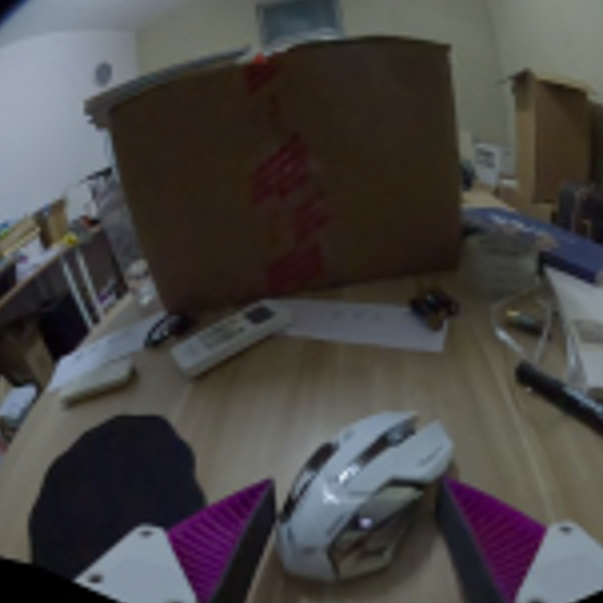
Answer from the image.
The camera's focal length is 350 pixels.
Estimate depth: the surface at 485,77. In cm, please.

Its depth is about 265.5 centimetres.

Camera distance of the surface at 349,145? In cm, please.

36.5 centimetres.

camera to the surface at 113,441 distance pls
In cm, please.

The camera is 27.7 centimetres from the surface at 113,441.

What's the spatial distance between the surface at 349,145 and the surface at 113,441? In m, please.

0.390 metres or so.

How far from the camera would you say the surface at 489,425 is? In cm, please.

I'd estimate 21.3 centimetres.

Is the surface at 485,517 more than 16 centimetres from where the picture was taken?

nope

